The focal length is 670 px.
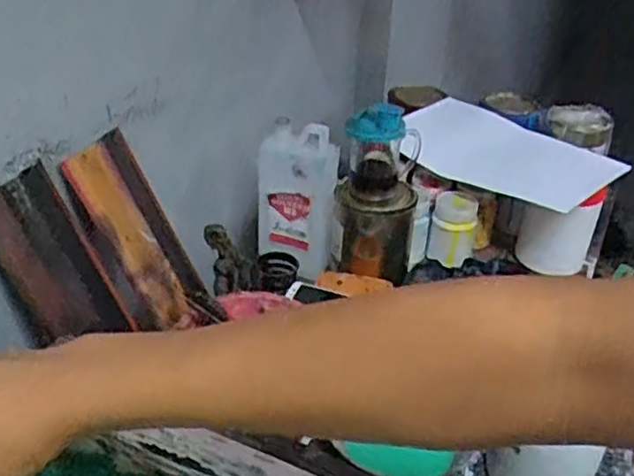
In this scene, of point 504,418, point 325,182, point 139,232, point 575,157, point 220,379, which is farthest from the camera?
point 575,157

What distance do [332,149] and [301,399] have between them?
0.573 meters

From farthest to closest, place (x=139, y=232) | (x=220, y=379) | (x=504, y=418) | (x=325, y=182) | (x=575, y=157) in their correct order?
(x=575, y=157) → (x=325, y=182) → (x=139, y=232) → (x=220, y=379) → (x=504, y=418)

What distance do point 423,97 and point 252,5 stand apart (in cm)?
33.0

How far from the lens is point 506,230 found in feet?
3.286

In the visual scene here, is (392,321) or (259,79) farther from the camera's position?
(259,79)

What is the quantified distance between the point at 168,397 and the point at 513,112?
0.928 meters

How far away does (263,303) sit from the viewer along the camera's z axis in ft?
2.289

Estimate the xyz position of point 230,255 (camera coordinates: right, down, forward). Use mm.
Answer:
(-94, 19, 735)

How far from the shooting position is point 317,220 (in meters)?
0.883

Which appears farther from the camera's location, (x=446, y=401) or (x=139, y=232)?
(x=139, y=232)

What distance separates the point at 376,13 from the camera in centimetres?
110.6

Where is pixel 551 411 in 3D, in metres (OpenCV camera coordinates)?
(0.098, 0.073, 0.276)

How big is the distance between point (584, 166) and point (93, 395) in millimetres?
854

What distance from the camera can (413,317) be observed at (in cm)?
29.1

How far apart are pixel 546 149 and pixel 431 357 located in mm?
798

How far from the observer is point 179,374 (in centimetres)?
31.7

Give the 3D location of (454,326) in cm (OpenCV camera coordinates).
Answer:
(5.9, 3.8, 28.5)

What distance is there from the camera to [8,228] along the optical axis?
60.3 cm

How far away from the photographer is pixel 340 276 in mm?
855

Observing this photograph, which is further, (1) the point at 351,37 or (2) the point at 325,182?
(1) the point at 351,37

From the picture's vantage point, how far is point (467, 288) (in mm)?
294

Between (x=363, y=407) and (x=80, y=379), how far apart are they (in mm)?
136
